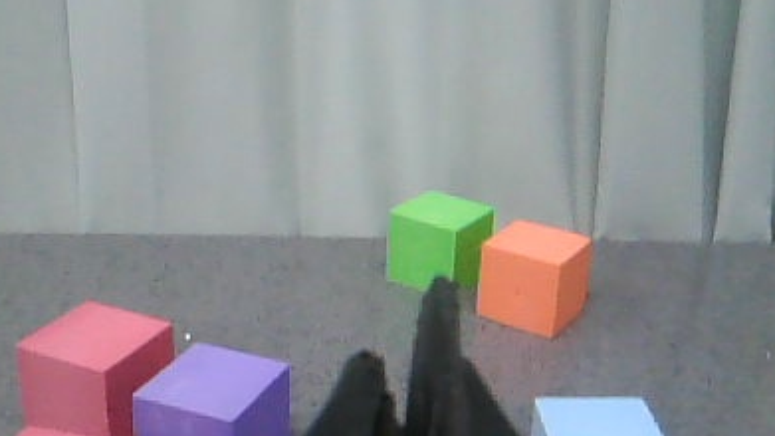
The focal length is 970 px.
1. Looking at the picture, what's the actual width of the orange cube @ (534, 266) in millimeters? Tell me briefly.
80 millimeters wide.
2. closer to camera: the purple cube @ (213, 415) or the orange cube @ (534, 266)? Tell me briefly.
The purple cube is nearer the lens.
